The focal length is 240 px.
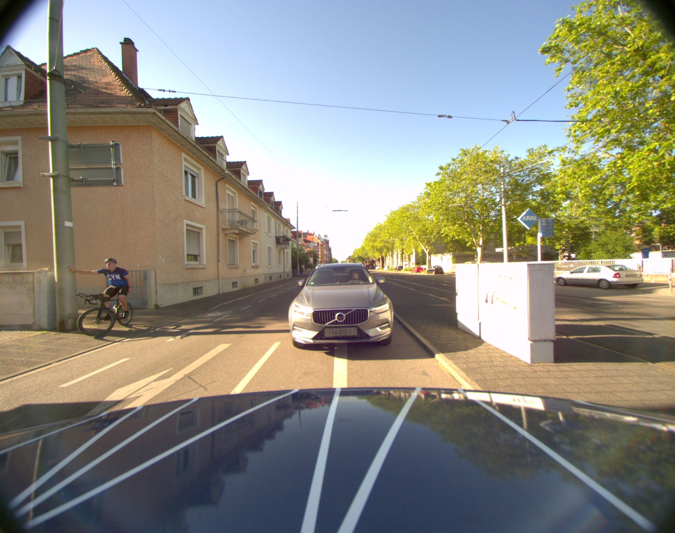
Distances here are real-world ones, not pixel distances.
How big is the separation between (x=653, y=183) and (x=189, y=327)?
77.8 ft

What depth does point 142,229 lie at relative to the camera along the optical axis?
921 centimetres

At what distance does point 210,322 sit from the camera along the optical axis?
7.79 meters

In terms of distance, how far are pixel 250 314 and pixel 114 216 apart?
654 cm

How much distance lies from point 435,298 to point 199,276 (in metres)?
11.6

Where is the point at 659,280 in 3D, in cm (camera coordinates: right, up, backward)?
(1960, -68, -1449)

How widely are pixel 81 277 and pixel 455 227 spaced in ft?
114

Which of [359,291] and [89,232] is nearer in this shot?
[359,291]

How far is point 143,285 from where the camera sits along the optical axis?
893cm

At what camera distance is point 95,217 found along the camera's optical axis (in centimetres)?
919

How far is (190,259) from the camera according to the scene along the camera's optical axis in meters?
12.0

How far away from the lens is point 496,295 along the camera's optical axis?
3836mm

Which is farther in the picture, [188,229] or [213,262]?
[213,262]

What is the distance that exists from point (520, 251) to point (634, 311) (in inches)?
1732

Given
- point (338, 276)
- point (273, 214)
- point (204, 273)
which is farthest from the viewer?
point (273, 214)

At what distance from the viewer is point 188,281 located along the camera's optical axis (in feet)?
37.1

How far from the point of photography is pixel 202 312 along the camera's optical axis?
9.47m

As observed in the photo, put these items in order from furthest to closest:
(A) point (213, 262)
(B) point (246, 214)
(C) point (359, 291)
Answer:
1. (B) point (246, 214)
2. (A) point (213, 262)
3. (C) point (359, 291)

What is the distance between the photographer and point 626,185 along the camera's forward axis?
12.1 m

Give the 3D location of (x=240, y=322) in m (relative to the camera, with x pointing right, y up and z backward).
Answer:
(-3.19, -1.73, -7.70)

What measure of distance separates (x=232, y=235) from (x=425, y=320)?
1387cm

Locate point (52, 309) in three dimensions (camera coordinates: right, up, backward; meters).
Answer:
(-7.19, -1.02, -5.96)

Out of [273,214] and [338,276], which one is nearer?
[338,276]
